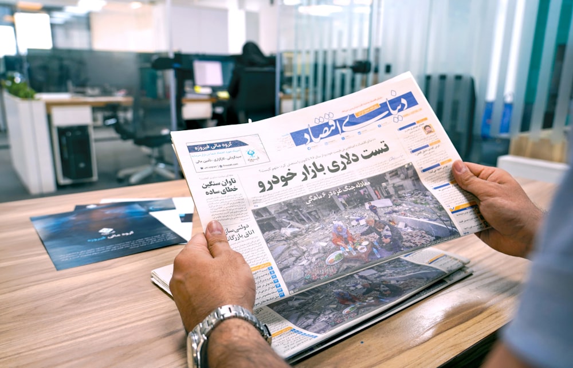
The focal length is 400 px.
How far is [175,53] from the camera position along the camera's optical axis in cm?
342

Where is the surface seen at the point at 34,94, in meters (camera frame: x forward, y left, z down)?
(3.36, 2.12, -0.75)

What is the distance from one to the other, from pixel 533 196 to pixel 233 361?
0.84 m

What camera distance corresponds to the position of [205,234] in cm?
47

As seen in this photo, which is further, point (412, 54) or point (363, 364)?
point (412, 54)

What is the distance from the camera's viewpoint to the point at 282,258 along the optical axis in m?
0.48

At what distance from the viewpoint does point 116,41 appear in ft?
16.0

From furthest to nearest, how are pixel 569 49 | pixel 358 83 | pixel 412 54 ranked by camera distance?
pixel 358 83, pixel 412 54, pixel 569 49

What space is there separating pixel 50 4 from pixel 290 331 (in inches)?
237

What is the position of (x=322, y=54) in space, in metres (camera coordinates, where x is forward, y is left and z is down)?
(3.21, -0.29, -1.04)

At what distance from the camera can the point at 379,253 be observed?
1.67ft

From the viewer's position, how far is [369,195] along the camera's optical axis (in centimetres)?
56

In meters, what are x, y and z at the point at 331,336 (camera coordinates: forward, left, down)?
(0.43, -0.05, 0.16)

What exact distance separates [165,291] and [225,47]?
786cm

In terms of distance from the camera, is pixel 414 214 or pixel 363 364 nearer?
pixel 363 364

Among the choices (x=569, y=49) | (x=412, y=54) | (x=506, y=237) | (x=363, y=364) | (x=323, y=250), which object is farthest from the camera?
(x=412, y=54)

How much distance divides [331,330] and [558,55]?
1.83 m

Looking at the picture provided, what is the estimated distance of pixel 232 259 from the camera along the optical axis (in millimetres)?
450

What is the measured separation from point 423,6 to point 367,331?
7.79 feet

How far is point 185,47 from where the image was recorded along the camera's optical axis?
7484 millimetres

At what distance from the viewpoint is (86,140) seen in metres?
3.67

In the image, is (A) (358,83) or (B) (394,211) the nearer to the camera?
(B) (394,211)

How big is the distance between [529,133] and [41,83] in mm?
4170
